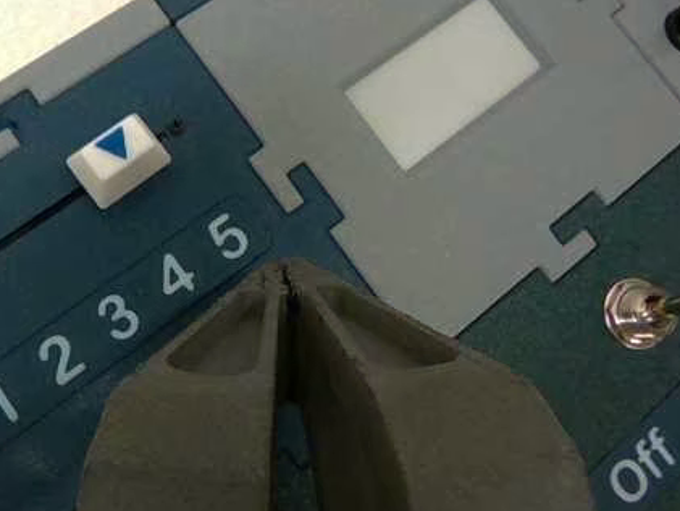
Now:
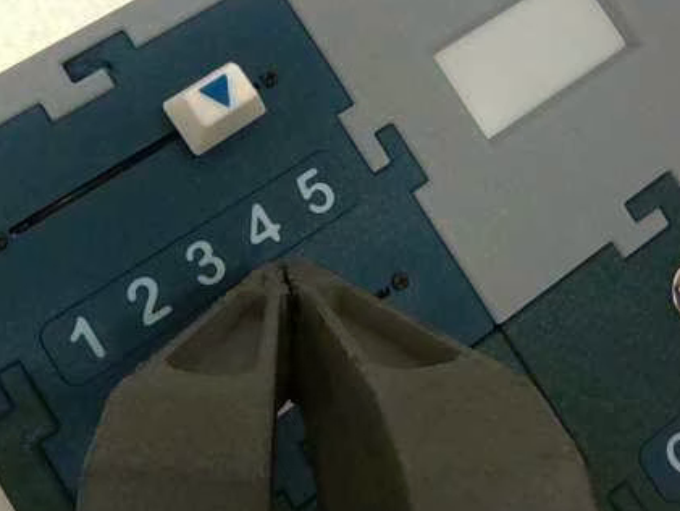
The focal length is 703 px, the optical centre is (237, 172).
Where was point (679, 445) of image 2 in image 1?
[623, 473]
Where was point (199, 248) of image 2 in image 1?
[111, 302]
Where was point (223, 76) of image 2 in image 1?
[120, 129]
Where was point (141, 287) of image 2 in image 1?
[53, 346]
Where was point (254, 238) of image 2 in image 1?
[167, 289]
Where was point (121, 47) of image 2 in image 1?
[26, 106]
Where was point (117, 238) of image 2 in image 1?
[27, 298]
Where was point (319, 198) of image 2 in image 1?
[232, 243]
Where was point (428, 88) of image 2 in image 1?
[340, 124]
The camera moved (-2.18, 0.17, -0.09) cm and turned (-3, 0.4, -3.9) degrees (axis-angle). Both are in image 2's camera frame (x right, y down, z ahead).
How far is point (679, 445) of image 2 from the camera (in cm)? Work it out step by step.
In image 1: (623, 473)
Lens distortion: small
Corrected for the turn = (623, 473) rotated by (3, -0.4, 3.9) degrees = (589, 454)
Disparity in x = 589 − 679 = -90 px
Pixels from centre = 589 − 237 = 352 px
Depth = (focal length × move right − pixels from centre × move ahead) / disparity = (703 × (-2.18) − 352 × (-0.09)) / (-90) = (-1532.54 − (-31.68)) / (-90) = -1500.86 / (-90) = 16.7 cm
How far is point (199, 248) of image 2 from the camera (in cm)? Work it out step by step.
In image 1: (111, 302)
Lens distortion: small
Corrected for the turn = (111, 302) rotated by (3, -0.4, 3.9) degrees = (100, 255)
Disparity in x = 100 − 199 = -99 px
Pixels from centre = 100 − 237 = -137 px
Depth = (focal length × move right − pixels from centre × move ahead) / disparity = (703 × (-2.18) − (-137) × (-0.09)) / (-99) = (-1532.54 − 12.33) / (-99) = -1544.87 / (-99) = 15.6 cm
